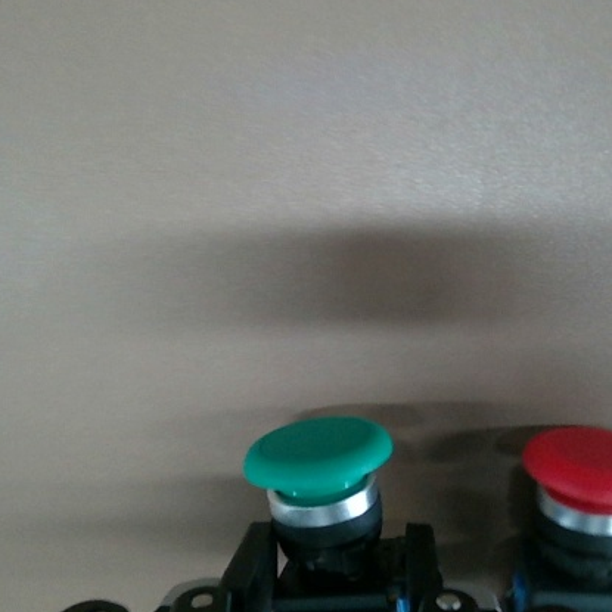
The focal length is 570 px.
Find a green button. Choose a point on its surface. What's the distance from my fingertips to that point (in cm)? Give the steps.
Where the fingertips would meet: at (343, 559), depth ≈ 16.4 cm
Green button: at (316, 459), depth ≈ 14.4 cm
Ahead = object depth - fingertip depth = 14.4 - 16.4 = -2.0 cm
Right of the fingertips ≈ -0.6 cm
Down from the fingertips ≈ -3.3 cm
Total distance = √(ahead² + right² + down²) = √((-2.0)² + (-0.6)² + (-3.3)²) = 3.9 cm
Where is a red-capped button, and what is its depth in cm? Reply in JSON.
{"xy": [595, 471], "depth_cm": 15.3}
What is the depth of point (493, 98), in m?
0.157
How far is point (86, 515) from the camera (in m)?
0.198
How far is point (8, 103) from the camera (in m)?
0.170
